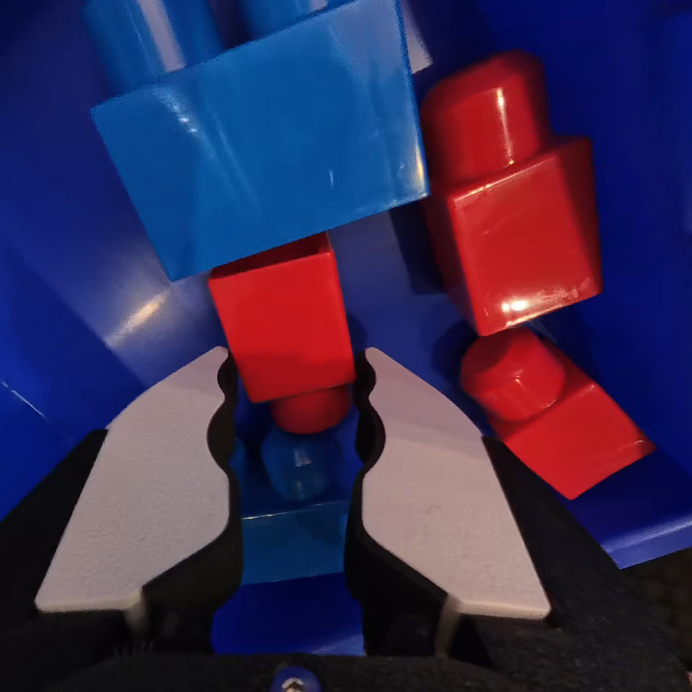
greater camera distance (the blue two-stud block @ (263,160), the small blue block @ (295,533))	The small blue block
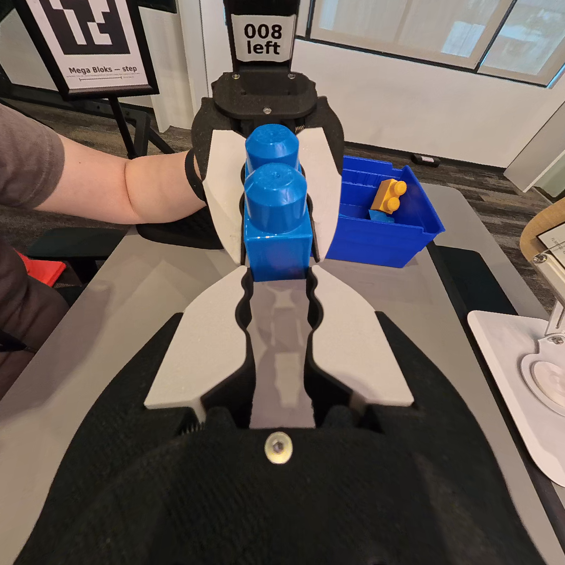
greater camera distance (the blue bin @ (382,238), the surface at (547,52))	The surface at (547,52)
